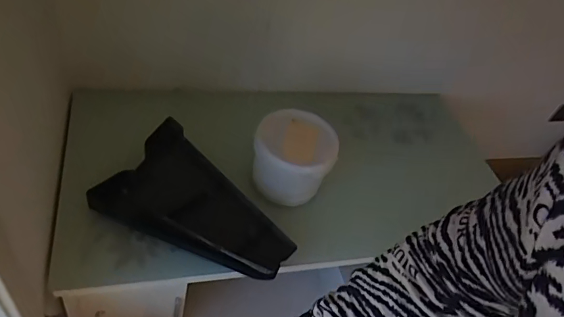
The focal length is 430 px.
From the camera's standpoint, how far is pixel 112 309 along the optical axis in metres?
0.976

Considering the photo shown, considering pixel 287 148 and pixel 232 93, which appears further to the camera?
pixel 232 93

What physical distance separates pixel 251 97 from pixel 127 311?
0.689 metres

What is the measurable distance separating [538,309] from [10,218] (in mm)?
671

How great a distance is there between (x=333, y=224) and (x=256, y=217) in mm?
554

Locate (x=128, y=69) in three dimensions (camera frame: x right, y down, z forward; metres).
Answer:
(-0.414, -0.240, 1.172)

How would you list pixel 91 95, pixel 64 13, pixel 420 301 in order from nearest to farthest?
pixel 420 301 → pixel 64 13 → pixel 91 95

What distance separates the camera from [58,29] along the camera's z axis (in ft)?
3.539

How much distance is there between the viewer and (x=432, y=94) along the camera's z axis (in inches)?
60.23

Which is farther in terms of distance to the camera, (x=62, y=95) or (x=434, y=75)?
(x=434, y=75)

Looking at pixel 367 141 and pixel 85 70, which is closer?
pixel 85 70

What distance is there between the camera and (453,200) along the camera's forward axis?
168.2 centimetres

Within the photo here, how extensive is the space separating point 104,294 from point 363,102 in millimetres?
932

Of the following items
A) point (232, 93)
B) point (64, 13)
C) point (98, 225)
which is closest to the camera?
point (98, 225)

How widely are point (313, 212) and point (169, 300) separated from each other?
0.563 metres

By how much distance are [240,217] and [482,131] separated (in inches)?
44.88

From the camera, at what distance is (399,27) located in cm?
87.8

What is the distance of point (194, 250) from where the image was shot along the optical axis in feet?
3.042

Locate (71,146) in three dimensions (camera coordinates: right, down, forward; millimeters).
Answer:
(-586, -32, 1208)

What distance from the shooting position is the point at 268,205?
132.6 cm

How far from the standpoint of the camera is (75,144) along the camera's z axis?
120.7cm

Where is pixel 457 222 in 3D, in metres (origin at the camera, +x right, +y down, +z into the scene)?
(0.152, 0.055, 0.375)

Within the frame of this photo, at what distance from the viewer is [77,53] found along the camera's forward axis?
1.126 m
